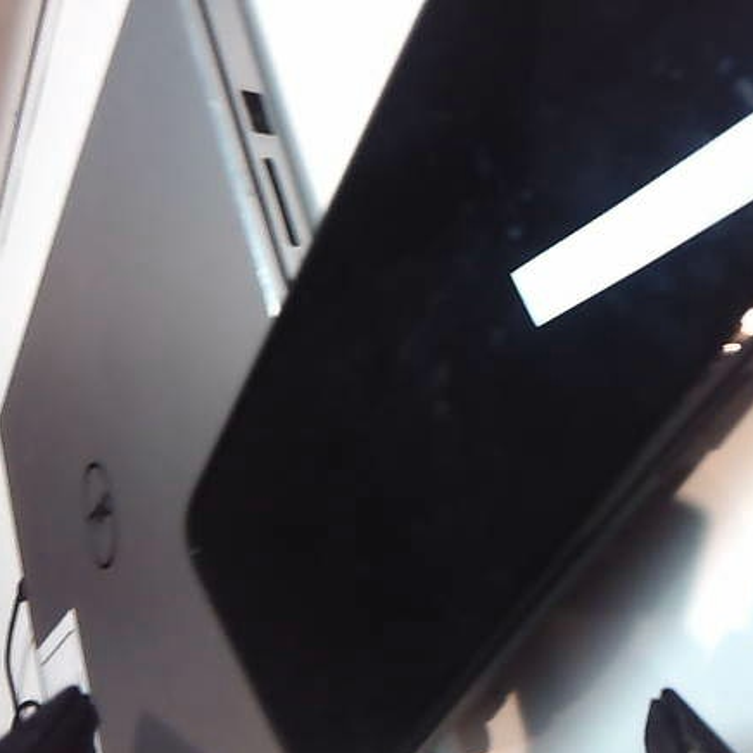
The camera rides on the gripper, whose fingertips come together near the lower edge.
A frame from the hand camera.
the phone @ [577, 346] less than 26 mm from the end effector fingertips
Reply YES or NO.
NO

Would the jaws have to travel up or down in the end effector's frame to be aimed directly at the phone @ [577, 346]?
up

